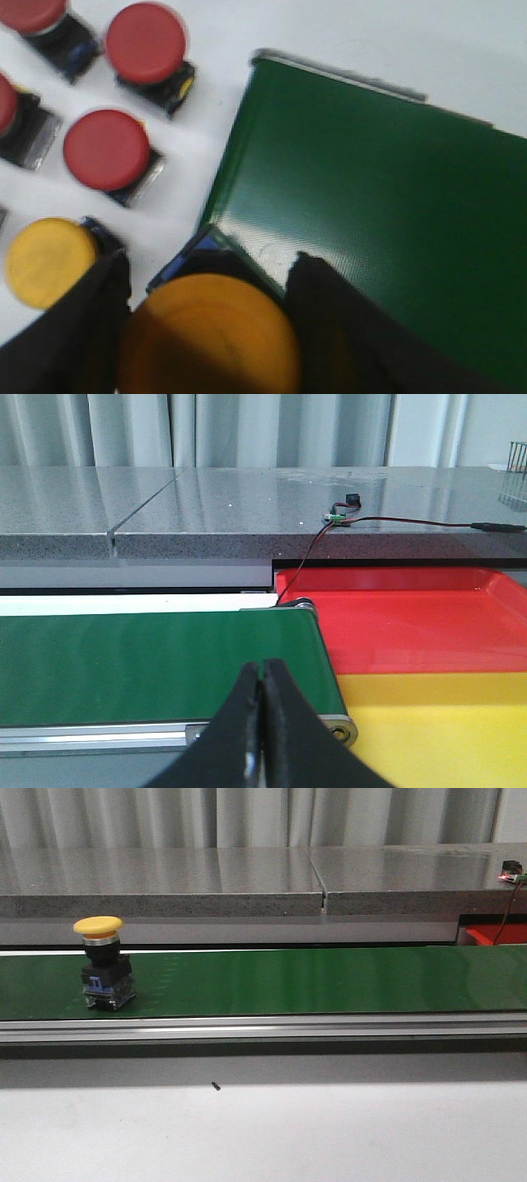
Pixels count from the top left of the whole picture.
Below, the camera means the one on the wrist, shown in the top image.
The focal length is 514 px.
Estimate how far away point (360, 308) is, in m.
0.10
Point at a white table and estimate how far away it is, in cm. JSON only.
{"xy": [419, 19], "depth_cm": 31.5}
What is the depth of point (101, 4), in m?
0.32
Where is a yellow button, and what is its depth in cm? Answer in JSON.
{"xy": [209, 356], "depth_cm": 10.3}
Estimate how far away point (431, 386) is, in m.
0.07
